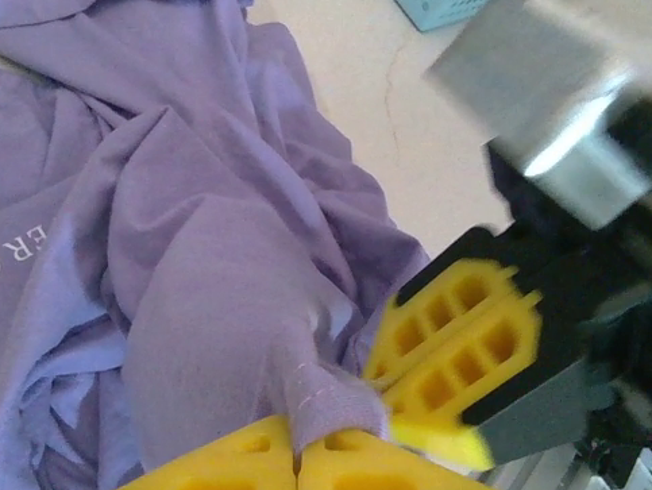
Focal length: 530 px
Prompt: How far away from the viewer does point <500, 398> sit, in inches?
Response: I'd estimate 5.5 inches.

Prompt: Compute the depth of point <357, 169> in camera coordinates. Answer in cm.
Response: I'd estimate 37.0 centimetres.

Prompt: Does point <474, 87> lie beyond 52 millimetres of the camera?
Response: yes

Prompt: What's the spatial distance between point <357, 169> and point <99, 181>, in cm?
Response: About 19.0 centimetres, straight-line.

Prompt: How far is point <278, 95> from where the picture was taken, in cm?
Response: It's roughly 35.5 centimetres from the lens.

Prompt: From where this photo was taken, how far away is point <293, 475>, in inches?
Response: Point <293, 475> sits about 2.8 inches away.

